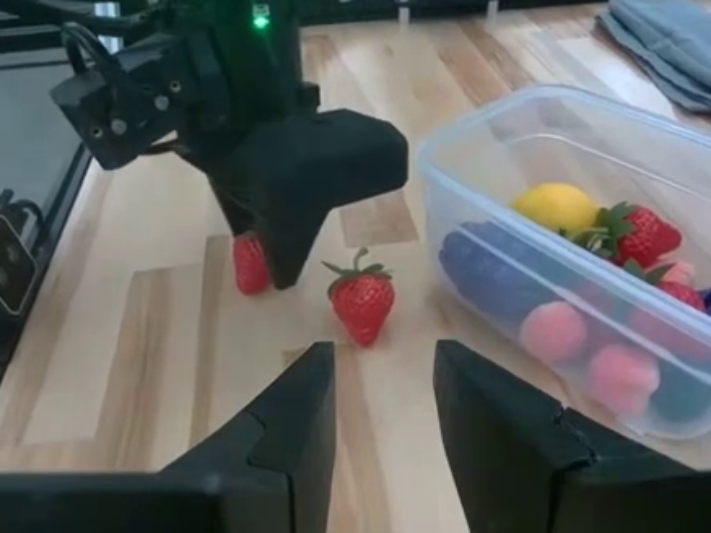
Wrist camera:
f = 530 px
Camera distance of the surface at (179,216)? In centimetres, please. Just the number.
35.7
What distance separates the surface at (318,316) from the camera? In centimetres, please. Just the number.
28.9
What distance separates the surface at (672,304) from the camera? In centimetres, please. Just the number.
18.6
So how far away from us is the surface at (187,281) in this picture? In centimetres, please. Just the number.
31.0
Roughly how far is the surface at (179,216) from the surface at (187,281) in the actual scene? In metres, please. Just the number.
0.067
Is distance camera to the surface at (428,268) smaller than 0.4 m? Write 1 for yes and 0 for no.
1
